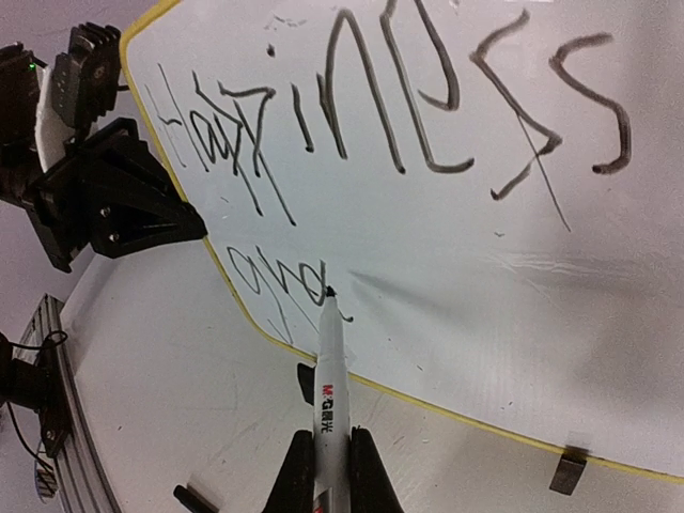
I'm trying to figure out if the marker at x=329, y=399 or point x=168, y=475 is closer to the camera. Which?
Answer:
The marker at x=329, y=399, by the look of it.
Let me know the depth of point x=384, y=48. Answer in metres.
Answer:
Point x=384, y=48 sits about 0.080 meters away.
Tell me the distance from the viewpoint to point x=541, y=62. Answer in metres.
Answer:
Roughly 0.061 meters from the viewpoint.
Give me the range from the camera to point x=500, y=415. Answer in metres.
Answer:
0.148 meters.
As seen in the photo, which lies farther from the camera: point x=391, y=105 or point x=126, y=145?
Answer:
Point x=126, y=145 is the farther one.
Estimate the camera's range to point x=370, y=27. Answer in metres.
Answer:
0.078 meters from the camera.
